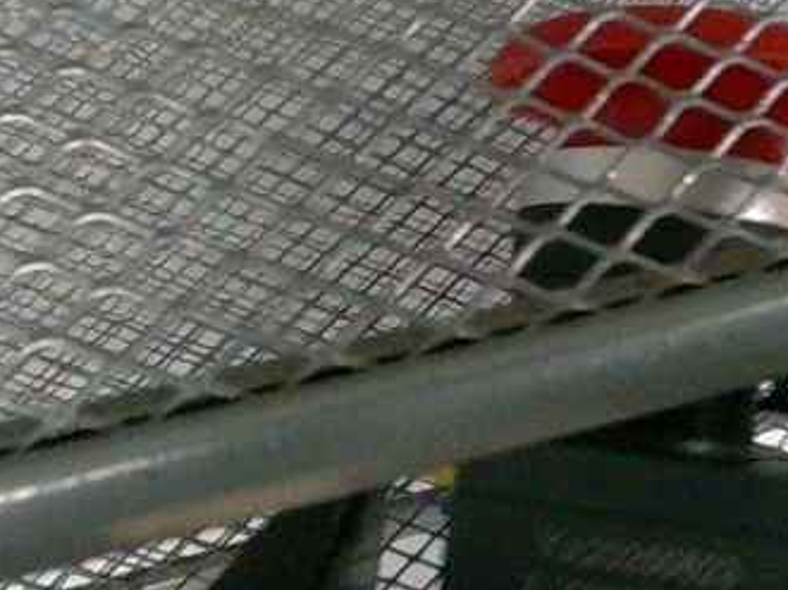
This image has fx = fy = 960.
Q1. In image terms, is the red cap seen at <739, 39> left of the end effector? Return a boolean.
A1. false

